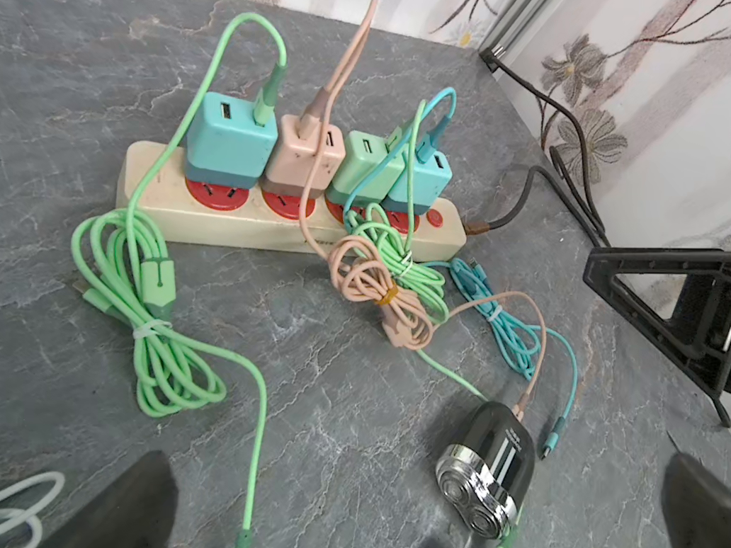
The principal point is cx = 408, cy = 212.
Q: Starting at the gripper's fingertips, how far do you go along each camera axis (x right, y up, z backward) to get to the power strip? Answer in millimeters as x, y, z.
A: (-106, 43, -195)
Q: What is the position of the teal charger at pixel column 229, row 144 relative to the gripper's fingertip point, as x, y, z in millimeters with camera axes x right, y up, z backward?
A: (-106, 85, -166)
